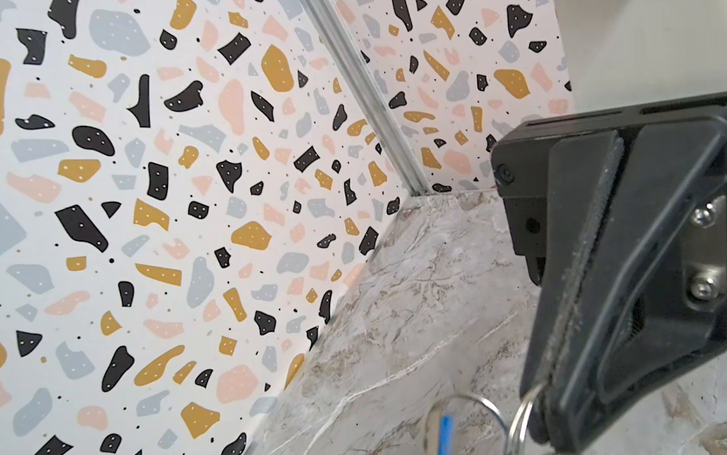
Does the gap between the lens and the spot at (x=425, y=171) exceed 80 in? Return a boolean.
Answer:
false
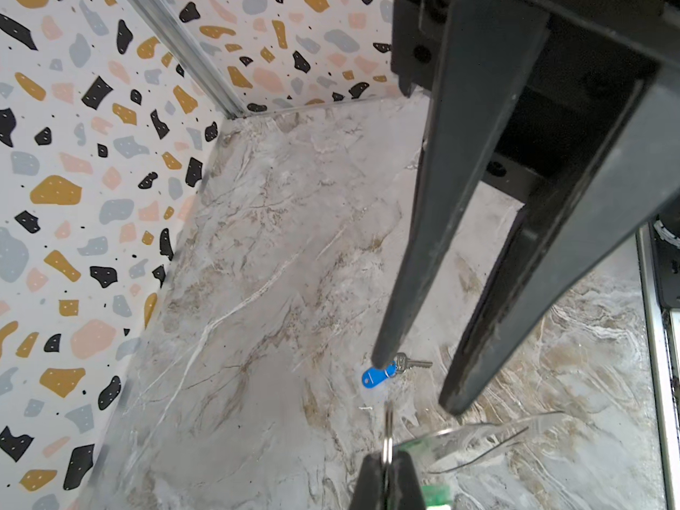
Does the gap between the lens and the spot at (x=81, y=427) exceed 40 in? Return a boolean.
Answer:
false
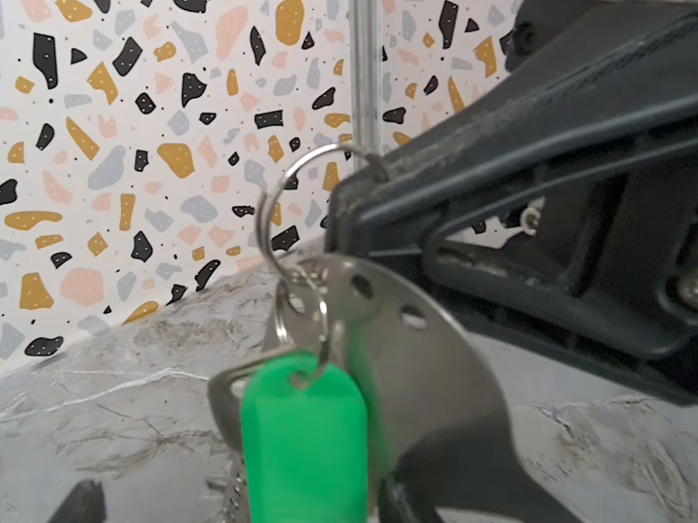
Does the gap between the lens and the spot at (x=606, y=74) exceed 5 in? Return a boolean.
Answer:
false
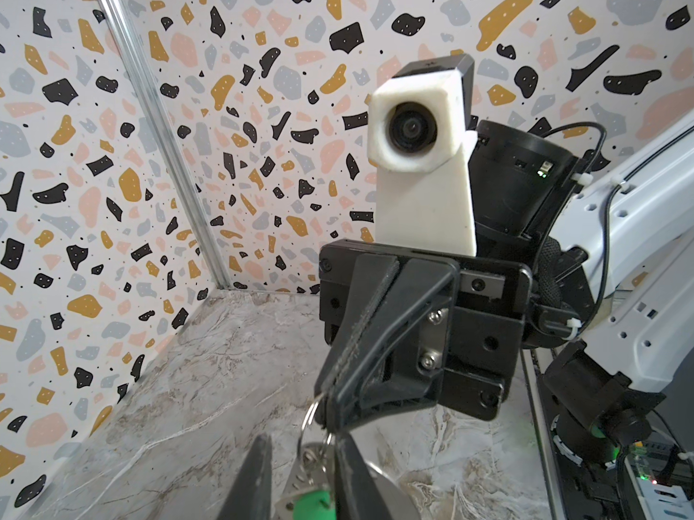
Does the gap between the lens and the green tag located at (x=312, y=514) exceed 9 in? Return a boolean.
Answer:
false
